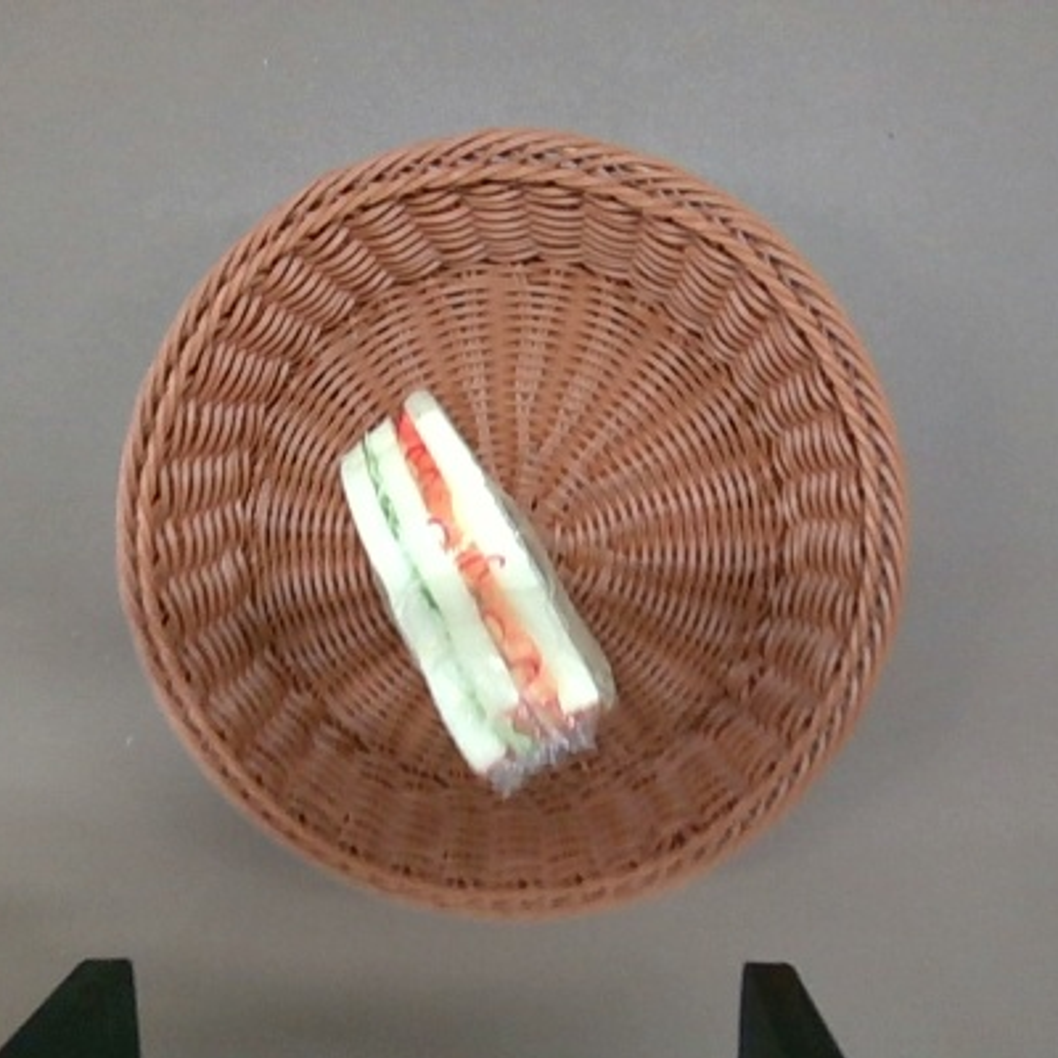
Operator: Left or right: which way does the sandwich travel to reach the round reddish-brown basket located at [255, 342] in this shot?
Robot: left
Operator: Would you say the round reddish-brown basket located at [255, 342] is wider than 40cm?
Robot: no
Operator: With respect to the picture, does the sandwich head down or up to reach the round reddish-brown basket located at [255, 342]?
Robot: up
